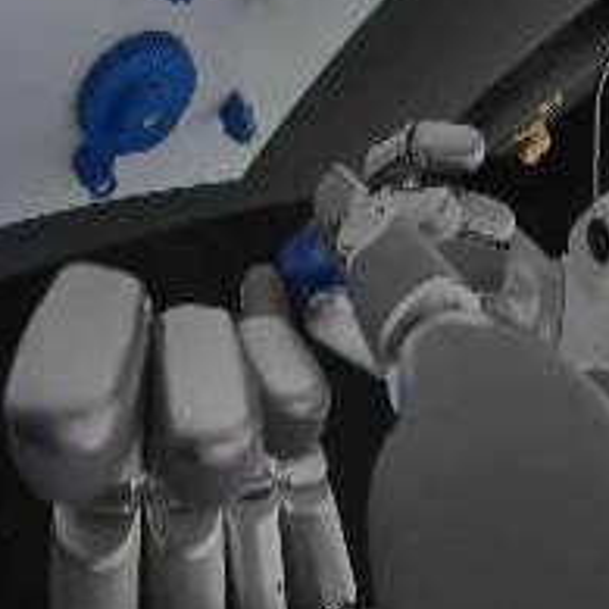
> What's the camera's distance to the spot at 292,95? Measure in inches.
11.8 in
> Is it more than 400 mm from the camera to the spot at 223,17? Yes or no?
no
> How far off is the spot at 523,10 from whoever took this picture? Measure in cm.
39.1 cm
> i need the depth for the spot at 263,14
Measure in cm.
20.9 cm
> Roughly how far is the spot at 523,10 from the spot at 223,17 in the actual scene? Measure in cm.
37.0 cm
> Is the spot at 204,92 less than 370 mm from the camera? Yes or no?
yes
